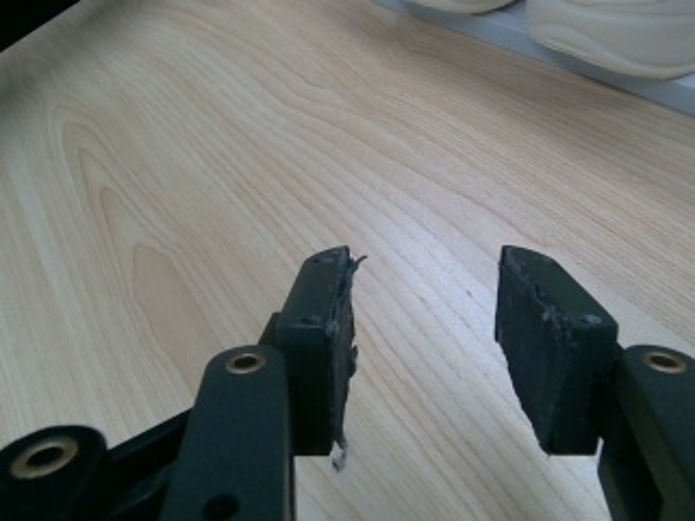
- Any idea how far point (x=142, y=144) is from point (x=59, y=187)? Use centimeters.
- 5.6 centimeters
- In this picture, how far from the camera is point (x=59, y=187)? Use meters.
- 0.297 meters
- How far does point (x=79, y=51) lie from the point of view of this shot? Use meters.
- 0.387 meters
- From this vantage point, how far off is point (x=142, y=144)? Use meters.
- 0.293 meters
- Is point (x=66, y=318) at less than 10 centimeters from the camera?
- no
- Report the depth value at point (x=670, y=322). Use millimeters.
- 144 millimeters
